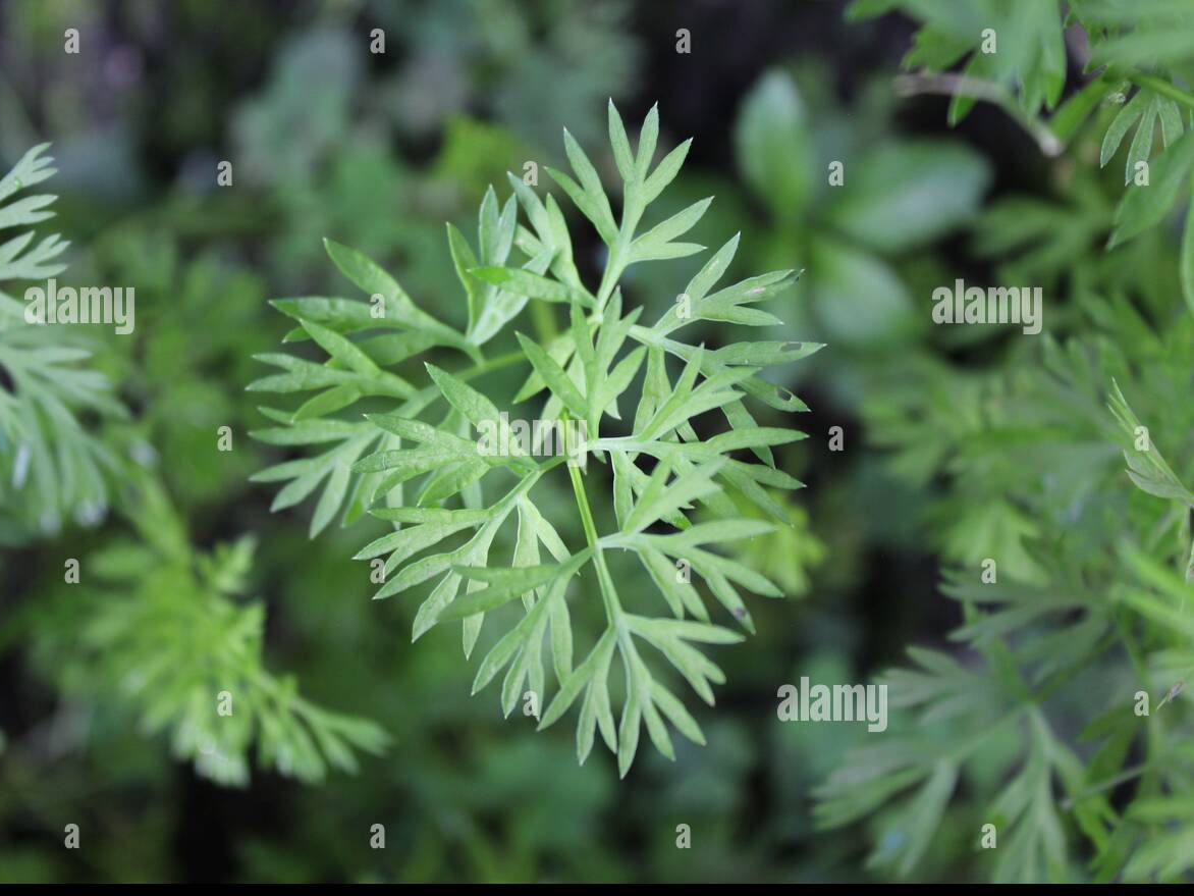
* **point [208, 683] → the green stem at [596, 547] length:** 16 centimeters
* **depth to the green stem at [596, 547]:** 33 centimeters
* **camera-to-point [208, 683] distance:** 44 centimeters
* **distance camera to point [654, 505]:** 32 centimeters
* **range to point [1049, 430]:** 41 centimeters
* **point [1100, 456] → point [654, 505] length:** 15 centimeters
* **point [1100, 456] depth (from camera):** 41 centimeters
